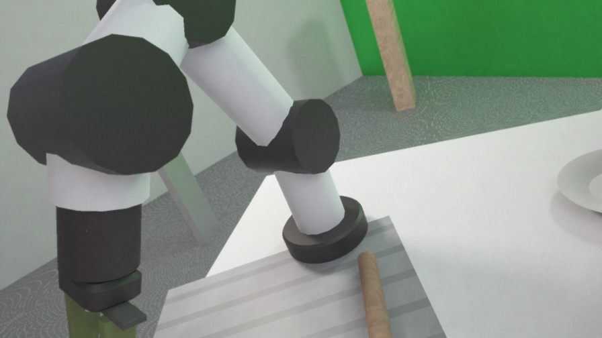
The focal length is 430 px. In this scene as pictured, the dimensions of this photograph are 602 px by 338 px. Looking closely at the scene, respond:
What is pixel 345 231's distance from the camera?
0.602 m

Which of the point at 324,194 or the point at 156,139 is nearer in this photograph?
the point at 156,139

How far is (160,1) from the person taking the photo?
0.385m

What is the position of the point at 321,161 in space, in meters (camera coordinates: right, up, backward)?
(0.027, 0.009, -0.565)

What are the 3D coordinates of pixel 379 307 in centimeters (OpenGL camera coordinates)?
(8.7, -15.4, -47.5)

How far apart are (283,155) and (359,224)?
161mm

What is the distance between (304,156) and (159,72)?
253 millimetres

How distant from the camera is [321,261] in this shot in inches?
24.00

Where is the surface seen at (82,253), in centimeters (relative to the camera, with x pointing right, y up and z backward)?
(-16.9, -6.6, -33.2)

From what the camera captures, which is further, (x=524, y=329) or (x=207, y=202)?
(x=207, y=202)

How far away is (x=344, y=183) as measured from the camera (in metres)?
0.795

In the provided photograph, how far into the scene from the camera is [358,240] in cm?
61.5

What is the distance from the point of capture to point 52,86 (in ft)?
0.907

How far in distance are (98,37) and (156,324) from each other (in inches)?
76.93

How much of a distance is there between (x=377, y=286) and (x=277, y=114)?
0.784 ft

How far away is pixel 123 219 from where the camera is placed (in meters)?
0.340

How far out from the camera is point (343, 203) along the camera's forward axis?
667mm

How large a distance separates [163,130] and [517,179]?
0.519 metres

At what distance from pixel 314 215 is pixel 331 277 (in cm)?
8.9

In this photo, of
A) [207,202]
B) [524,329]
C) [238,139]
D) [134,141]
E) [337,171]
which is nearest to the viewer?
[134,141]

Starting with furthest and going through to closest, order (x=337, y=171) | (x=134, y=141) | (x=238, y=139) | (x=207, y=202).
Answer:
(x=207, y=202) > (x=337, y=171) > (x=238, y=139) > (x=134, y=141)

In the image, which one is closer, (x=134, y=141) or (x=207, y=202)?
(x=134, y=141)

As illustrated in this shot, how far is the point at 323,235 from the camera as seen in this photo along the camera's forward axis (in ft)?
2.011
